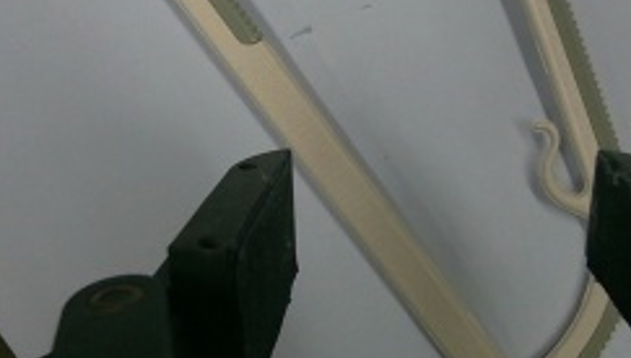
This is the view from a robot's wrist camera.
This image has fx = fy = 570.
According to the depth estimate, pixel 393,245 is 16.0 centimetres from the camera.
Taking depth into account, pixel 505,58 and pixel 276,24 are 6.3 centimetres apart.
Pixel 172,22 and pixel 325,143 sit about 5.2 centimetres from each other.
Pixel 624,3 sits 14.1 centimetres from the camera.
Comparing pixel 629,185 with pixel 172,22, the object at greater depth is pixel 172,22.
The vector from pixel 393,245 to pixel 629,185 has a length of 8.2 centimetres.
